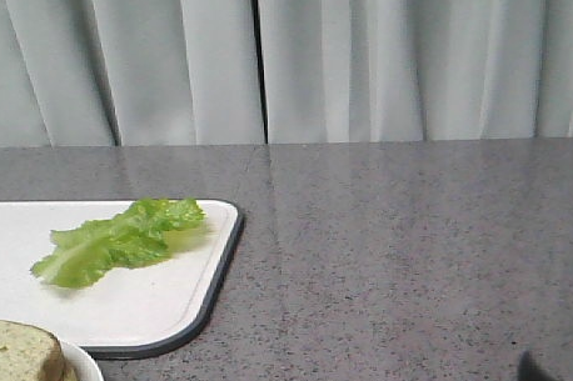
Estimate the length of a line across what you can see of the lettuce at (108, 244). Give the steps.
Actual span ≈ 14.7 cm
Endpoints: (32, 270), (203, 213)
Span in the image = √((203 − 32)² + (270 − 213)²) = 180 px
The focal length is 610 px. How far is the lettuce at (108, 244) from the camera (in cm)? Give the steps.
Depth = focal length × actual span / span in the image = 610 × 14.7 / 180 = 49.8 cm
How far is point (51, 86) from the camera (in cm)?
76.5
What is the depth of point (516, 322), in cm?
44.2
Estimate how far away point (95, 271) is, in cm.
50.7
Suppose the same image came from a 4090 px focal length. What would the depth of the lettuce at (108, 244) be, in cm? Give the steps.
Depth = focal length × actual span / span in the image = 4090 × 14.7 / 180 = 334.0 cm
